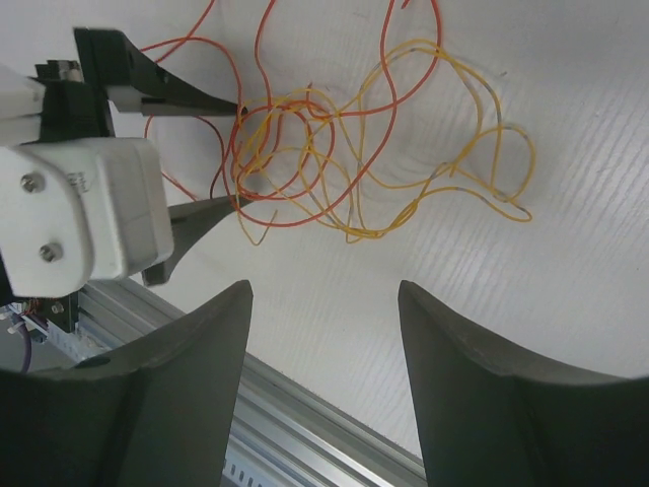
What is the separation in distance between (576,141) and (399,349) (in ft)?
0.548

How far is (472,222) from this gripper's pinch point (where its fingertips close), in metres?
0.120

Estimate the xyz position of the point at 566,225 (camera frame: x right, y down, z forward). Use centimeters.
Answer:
(12.4, -0.8, 21.0)

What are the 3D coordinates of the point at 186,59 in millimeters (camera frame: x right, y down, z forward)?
(-104, -131, 287)

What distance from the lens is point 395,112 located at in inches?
9.30

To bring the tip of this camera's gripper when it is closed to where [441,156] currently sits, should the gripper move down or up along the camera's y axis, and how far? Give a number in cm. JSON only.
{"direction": "up", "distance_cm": 6.6}

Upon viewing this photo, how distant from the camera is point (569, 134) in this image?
20.0 cm

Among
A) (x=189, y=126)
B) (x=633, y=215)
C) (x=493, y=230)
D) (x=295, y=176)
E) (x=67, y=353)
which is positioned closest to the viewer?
(x=633, y=215)

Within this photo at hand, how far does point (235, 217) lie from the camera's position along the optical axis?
0.308m

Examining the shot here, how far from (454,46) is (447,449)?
201 millimetres

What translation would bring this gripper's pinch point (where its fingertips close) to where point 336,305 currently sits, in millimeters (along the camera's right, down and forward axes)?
(6, 29, 143)

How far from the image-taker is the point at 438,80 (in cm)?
22.3

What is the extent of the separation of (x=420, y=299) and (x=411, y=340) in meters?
0.015

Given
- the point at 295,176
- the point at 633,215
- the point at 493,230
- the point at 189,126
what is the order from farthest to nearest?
the point at 189,126, the point at 295,176, the point at 493,230, the point at 633,215

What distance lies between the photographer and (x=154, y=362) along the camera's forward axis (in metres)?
0.075

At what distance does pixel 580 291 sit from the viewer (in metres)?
0.215

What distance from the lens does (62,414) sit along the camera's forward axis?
0.161 ft

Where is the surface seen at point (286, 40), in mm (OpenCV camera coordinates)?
(-28, -127, 254)

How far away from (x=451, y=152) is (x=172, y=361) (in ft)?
0.639

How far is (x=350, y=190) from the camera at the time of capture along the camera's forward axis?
0.858ft

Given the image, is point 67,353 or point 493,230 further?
point 67,353

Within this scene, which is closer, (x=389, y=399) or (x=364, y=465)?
(x=389, y=399)

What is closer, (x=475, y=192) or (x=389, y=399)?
(x=475, y=192)

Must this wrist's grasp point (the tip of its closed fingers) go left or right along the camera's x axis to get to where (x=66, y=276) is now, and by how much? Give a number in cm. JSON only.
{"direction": "left", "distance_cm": 9.7}

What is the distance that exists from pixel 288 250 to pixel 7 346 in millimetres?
503

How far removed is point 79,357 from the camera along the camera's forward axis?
473mm
